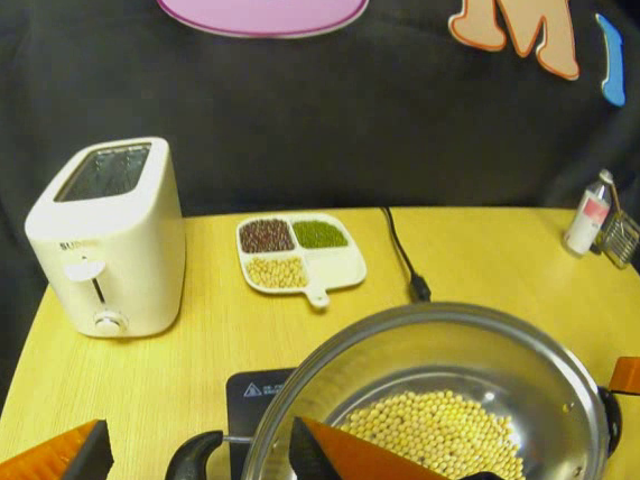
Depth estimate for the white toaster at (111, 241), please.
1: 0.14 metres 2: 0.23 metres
2
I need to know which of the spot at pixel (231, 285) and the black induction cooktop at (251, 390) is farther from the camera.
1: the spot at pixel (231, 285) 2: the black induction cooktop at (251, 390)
1
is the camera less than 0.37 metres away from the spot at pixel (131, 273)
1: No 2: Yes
2
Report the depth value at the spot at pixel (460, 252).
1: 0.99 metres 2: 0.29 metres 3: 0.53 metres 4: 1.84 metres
3
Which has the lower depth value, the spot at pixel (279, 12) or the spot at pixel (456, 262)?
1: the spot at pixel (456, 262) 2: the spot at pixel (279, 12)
2
